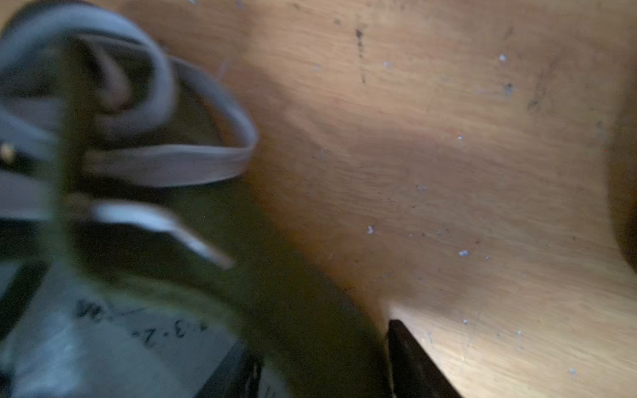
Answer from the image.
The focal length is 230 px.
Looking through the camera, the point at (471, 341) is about 0.12 m away.
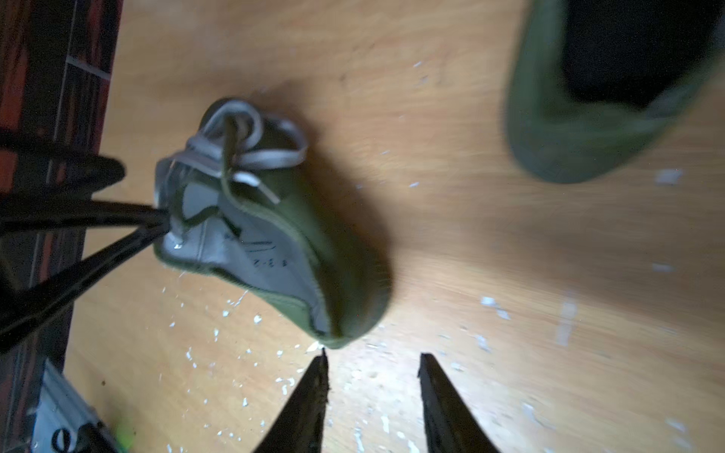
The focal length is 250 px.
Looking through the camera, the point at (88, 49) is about 0.49 m away.
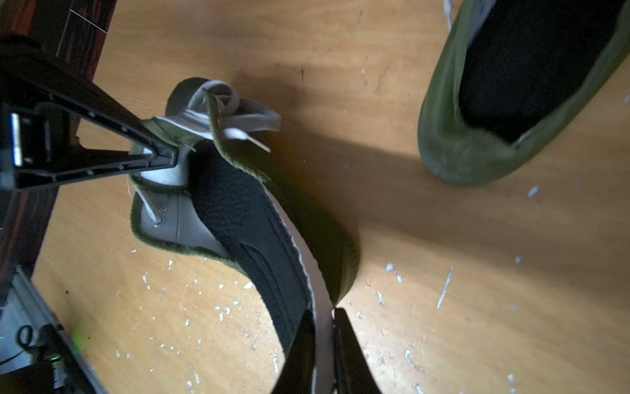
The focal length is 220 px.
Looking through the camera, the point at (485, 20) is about 0.15 m away.
